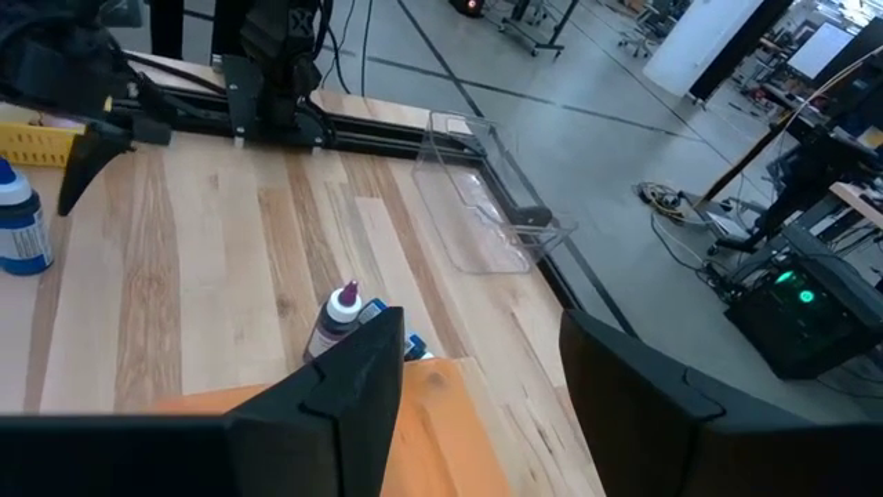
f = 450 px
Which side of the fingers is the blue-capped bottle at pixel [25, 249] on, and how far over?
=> For the blue-capped bottle at pixel [25, 249]: 35.4 centimetres to the left.
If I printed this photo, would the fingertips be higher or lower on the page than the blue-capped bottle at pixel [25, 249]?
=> The fingertips are lower in the photo.
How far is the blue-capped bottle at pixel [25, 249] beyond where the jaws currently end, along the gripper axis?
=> Looks like 24.5 centimetres.
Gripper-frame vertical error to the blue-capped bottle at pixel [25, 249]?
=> The up/down offset of the blue-capped bottle at pixel [25, 249] from the tool axis, in the gripper's own frame, is 7.1 centimetres down.
